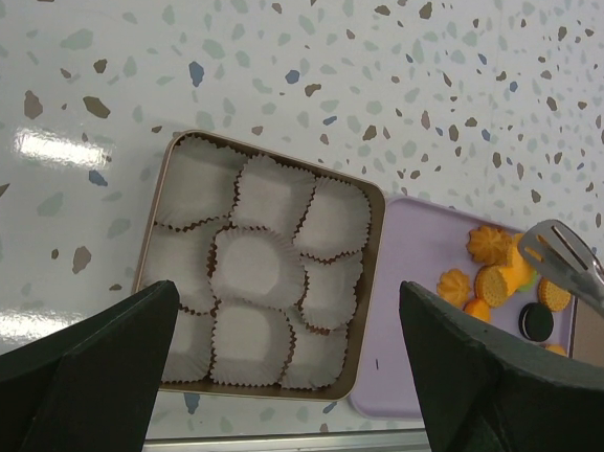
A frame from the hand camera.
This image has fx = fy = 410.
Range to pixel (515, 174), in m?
0.491 meters.
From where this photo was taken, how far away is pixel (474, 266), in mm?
456 millimeters.
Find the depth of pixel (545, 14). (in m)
0.521 meters.
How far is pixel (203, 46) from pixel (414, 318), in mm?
312 millimeters.
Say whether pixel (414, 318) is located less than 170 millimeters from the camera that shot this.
Yes.
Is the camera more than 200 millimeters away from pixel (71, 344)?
No.
